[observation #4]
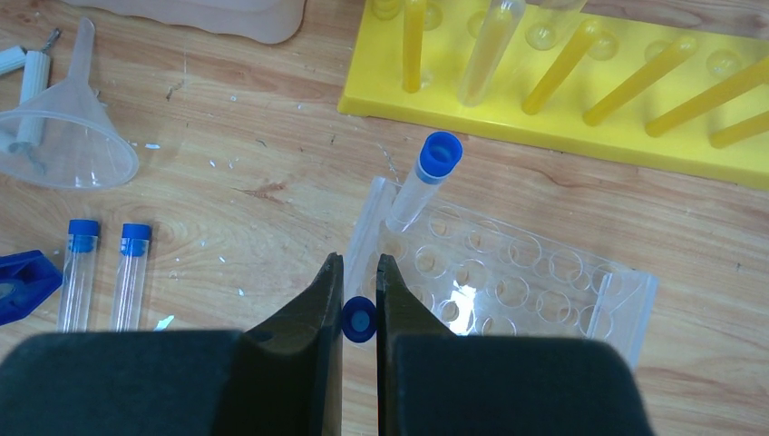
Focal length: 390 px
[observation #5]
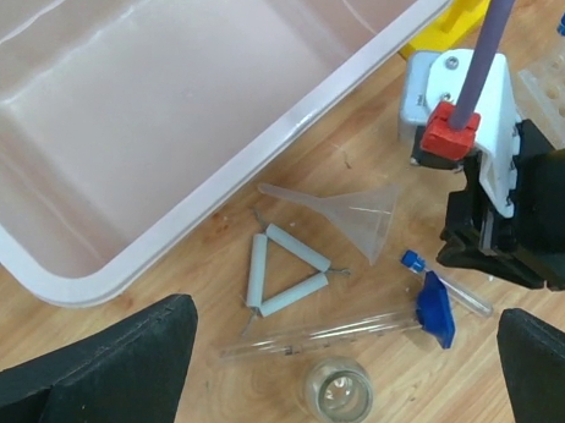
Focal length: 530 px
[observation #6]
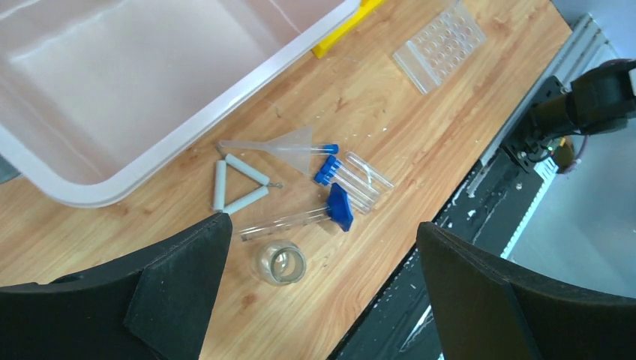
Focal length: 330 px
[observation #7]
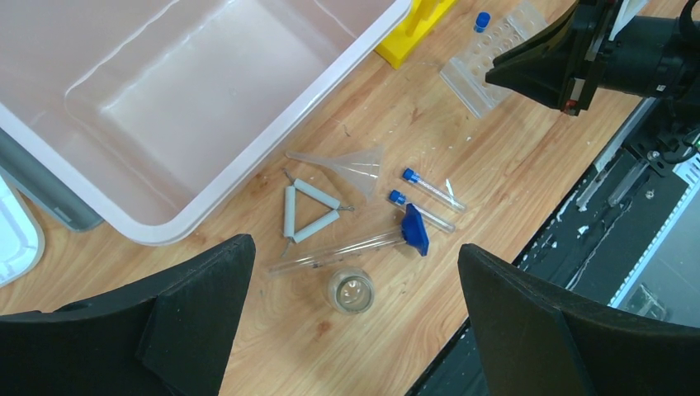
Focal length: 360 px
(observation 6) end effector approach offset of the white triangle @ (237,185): 14.8 cm
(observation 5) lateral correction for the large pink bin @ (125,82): left
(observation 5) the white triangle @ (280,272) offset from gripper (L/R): 5.2 cm left
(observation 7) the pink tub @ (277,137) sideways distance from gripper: 5.7 cm left
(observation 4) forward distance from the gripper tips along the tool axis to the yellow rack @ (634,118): 8.7 cm
